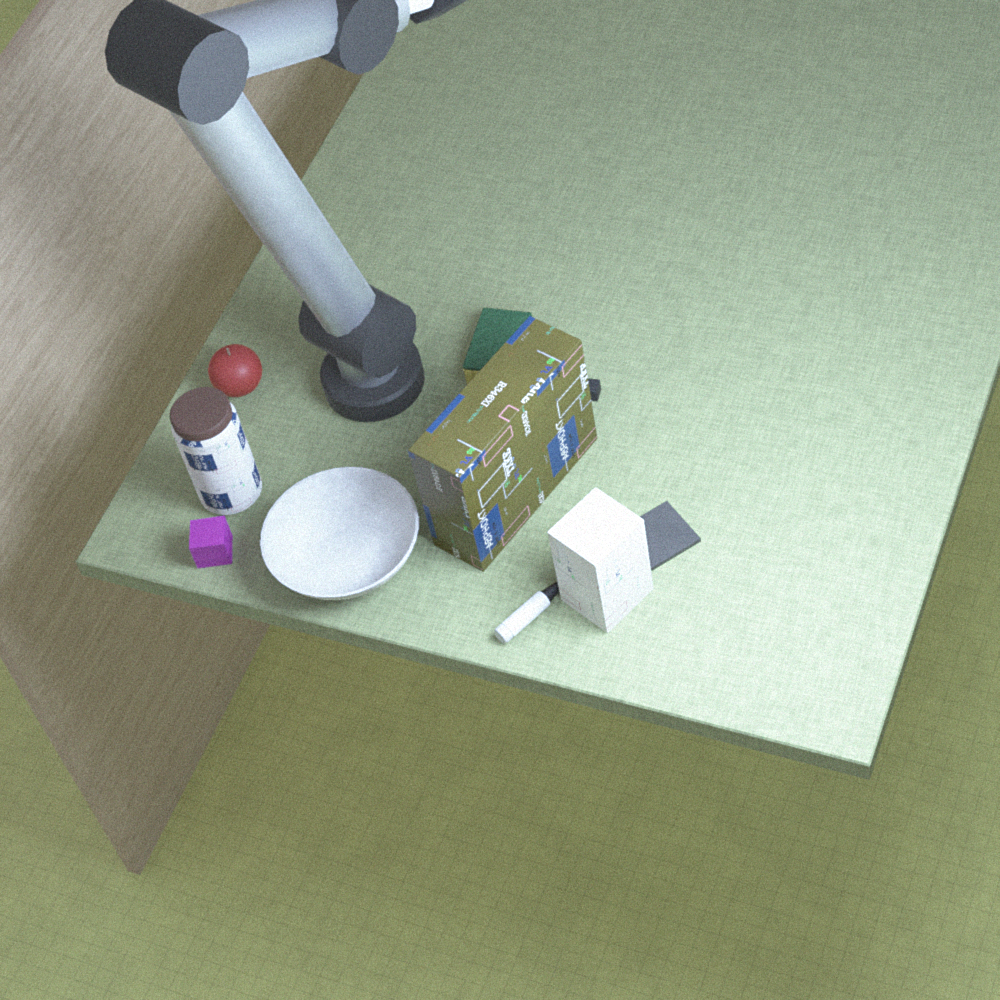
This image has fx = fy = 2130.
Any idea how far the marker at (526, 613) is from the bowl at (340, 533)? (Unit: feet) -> 0.8
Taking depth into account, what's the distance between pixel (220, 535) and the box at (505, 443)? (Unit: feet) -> 1.1
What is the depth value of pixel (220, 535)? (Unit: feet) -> 7.5
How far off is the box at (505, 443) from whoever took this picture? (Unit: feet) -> 7.2
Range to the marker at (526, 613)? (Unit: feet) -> 7.2
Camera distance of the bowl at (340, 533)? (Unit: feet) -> 7.6
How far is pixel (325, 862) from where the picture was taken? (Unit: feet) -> 9.9
